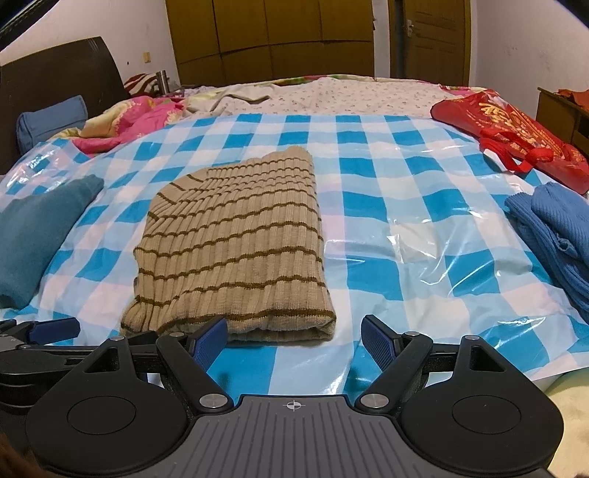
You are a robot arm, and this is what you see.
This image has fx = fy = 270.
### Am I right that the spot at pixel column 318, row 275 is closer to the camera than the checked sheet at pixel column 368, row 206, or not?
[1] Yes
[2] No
1

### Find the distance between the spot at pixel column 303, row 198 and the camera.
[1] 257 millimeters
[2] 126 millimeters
1

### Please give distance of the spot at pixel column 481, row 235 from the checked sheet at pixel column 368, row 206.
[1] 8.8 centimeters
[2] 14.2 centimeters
2

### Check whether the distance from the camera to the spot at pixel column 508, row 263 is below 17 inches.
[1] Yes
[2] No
1

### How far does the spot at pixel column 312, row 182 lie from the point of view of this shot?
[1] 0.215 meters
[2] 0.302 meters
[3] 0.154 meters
2

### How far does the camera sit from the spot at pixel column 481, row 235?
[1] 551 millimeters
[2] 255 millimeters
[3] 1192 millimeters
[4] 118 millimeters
2

